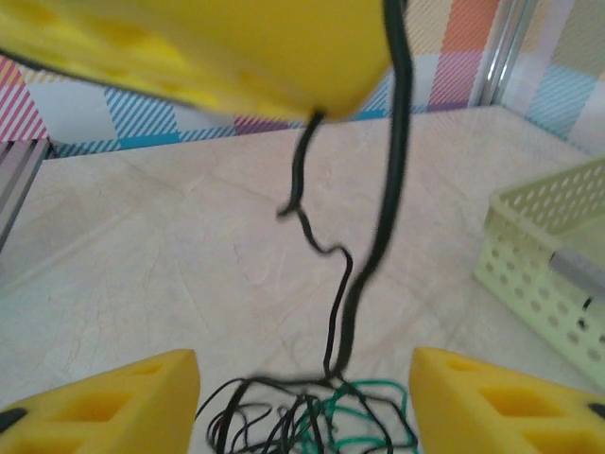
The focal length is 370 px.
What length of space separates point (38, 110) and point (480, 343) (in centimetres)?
58.4

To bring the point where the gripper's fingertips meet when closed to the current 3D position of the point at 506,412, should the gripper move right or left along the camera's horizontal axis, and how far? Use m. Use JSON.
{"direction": "right", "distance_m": 0.039}

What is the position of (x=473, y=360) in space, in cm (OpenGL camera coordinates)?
(3.8, -2.9, -8.1)

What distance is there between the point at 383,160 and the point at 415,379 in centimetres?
41.6

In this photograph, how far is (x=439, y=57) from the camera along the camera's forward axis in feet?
2.014

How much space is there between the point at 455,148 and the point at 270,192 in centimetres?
26.9

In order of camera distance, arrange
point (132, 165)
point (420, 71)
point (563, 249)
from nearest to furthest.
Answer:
point (563, 249) → point (132, 165) → point (420, 71)

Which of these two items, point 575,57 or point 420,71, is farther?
point 420,71

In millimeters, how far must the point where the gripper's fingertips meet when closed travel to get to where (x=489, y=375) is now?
42

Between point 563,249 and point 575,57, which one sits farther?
point 575,57

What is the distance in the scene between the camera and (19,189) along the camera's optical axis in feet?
1.380

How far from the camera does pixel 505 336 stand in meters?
0.278

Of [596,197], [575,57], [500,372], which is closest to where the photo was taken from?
[500,372]

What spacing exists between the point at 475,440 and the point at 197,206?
1.215 ft

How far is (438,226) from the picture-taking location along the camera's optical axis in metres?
0.377

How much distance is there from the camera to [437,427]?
7.7cm

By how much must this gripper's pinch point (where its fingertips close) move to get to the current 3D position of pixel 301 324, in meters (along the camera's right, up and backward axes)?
(0.001, -0.039, -0.192)

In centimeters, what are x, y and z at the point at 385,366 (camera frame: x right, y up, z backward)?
(6.1, -9.7, -25.9)

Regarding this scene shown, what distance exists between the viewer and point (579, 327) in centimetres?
24.3

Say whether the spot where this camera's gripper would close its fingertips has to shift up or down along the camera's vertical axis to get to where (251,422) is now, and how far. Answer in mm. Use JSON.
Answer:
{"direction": "down", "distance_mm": 85}

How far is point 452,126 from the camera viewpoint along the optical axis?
22.09 inches

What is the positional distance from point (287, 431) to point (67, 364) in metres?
0.161

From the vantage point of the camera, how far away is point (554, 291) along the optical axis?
0.825 feet

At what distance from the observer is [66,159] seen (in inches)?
18.58

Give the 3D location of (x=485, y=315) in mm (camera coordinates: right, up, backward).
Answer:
(149, -69, -293)

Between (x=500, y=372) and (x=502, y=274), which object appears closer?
(x=500, y=372)

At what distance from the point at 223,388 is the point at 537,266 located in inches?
9.12
